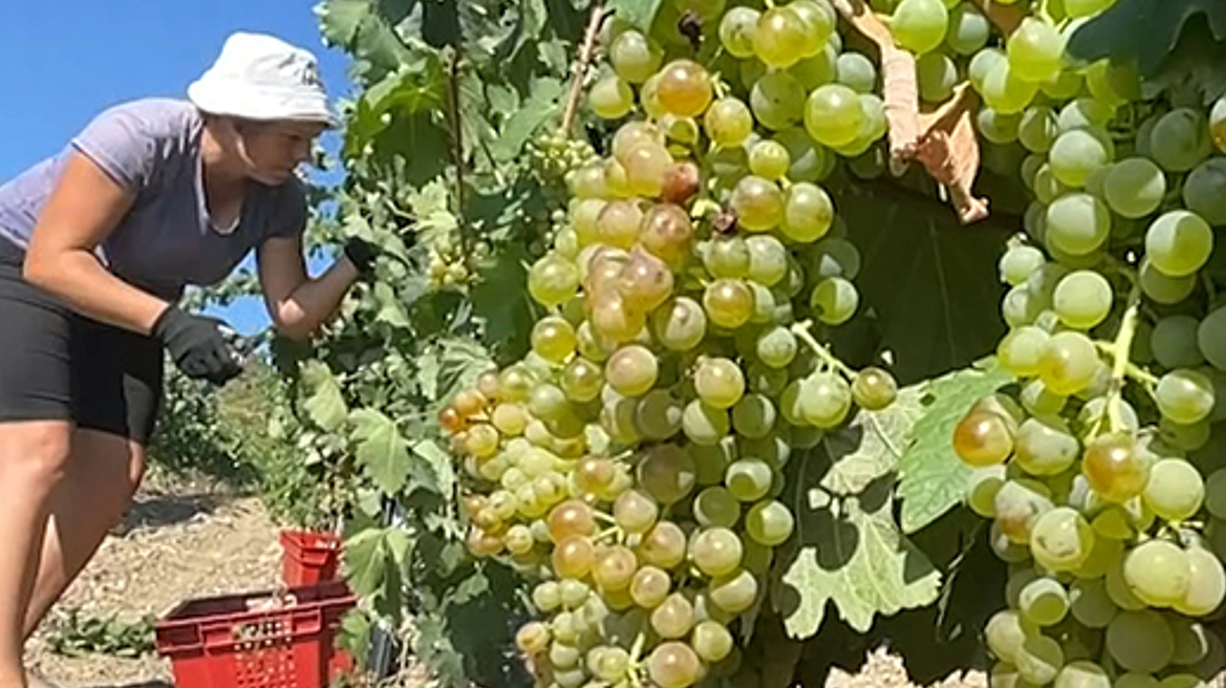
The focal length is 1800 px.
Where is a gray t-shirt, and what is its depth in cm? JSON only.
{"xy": [157, 200], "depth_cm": 351.1}
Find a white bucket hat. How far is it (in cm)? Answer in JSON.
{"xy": [264, 81], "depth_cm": 345.7}
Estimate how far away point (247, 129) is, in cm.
350.7
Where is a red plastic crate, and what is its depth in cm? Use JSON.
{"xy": [254, 646], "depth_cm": 425.2}
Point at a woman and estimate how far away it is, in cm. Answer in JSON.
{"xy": [115, 333], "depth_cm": 376.8}
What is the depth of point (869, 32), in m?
1.411
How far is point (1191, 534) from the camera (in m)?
1.178
